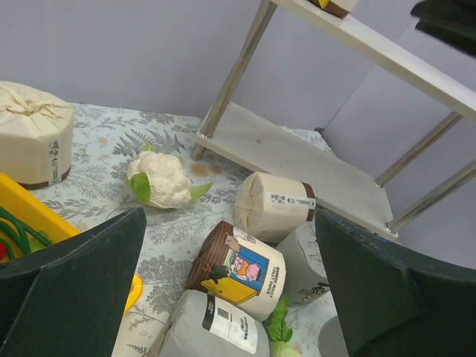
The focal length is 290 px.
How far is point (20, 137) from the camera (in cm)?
35.9
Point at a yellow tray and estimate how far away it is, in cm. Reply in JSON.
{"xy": [17, 200], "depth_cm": 36.0}
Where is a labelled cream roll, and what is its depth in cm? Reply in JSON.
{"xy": [235, 267], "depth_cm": 37.0}
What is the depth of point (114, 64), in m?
0.583
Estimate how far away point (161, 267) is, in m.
0.439
